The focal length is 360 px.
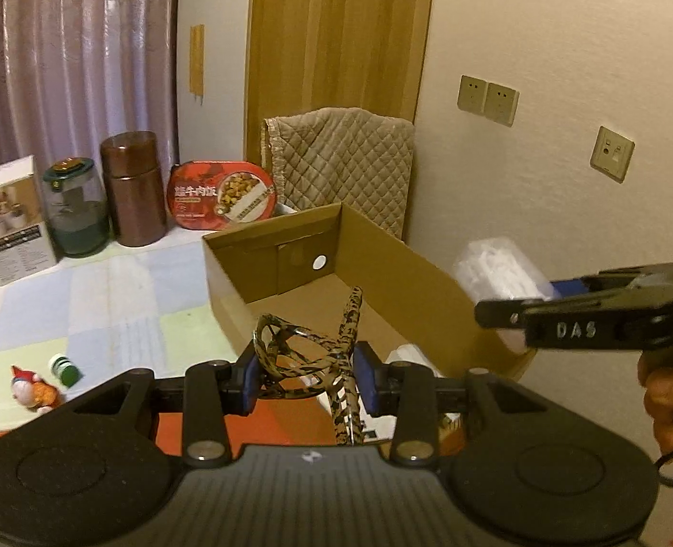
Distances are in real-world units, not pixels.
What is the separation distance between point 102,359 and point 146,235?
0.903 feet

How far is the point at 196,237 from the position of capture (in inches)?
24.66

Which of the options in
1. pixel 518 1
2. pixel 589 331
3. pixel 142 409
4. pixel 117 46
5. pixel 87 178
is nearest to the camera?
pixel 142 409

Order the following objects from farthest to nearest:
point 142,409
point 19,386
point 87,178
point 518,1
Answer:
point 518,1 → point 87,178 → point 19,386 → point 142,409

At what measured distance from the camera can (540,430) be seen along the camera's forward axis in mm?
62

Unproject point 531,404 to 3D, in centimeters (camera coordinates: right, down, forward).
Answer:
(4.9, 3.3, 7.6)

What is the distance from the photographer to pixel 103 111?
1.07 metres

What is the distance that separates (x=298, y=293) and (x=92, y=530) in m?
0.50

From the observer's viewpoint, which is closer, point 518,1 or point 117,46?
point 518,1

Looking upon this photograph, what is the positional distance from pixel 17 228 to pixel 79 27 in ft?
3.36

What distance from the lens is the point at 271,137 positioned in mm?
677

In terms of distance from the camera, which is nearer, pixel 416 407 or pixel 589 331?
pixel 416 407

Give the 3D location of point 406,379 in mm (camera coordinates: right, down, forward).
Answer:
(20, 30, 96)

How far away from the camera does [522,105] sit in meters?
0.67

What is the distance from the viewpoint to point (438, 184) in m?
0.95

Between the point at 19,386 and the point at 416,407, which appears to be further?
the point at 19,386

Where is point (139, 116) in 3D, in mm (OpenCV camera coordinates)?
(-808, -649, 1217)

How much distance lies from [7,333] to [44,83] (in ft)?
3.72

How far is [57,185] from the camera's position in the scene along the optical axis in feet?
1.45

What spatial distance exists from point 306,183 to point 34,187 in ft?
1.83

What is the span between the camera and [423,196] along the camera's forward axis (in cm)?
101.2

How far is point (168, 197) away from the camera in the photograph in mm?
612

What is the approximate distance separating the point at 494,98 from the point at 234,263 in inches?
27.66
